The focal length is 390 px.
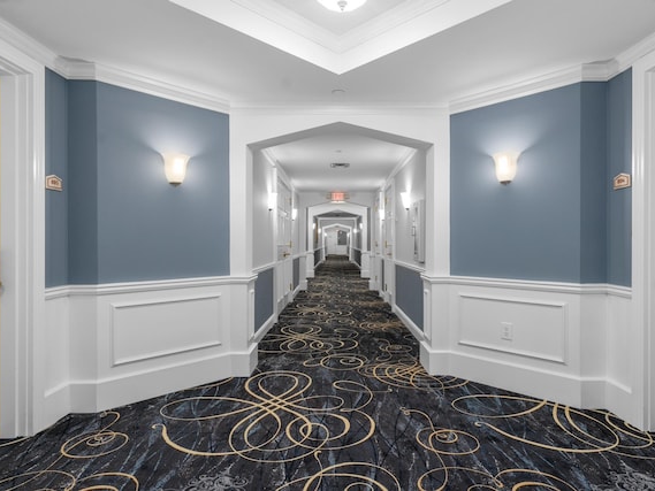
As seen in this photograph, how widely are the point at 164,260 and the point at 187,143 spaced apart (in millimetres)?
1105

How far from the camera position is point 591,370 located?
10.3ft

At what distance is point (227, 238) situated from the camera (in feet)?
12.9

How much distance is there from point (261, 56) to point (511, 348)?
129 inches

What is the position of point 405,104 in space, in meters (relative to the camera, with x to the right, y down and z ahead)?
(0.80, -1.43, 3.91)

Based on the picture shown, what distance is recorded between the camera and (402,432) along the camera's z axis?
8.99ft

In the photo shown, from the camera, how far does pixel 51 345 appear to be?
9.96 feet

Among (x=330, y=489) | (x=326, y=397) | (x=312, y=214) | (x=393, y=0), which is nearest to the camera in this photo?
(x=330, y=489)

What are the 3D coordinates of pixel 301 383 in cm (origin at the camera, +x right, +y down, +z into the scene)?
(-25, 131, 372)

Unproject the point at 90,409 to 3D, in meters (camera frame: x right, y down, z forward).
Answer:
(-1.88, 1.31, 3.16)

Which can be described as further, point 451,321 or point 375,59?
point 451,321

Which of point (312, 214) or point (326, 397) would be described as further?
point (312, 214)

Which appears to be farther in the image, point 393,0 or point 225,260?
point 225,260

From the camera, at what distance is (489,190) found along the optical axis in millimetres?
3643

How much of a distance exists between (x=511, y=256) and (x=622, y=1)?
2007 millimetres

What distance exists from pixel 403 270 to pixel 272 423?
418 cm

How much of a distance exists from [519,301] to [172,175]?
3.30m

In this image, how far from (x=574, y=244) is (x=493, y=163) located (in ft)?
3.34

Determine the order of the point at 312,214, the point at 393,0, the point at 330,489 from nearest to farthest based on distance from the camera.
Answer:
the point at 330,489
the point at 393,0
the point at 312,214

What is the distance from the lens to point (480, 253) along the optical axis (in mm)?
3725

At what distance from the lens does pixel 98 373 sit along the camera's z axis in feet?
10.5

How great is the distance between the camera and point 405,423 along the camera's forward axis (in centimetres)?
287

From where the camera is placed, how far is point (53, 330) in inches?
120
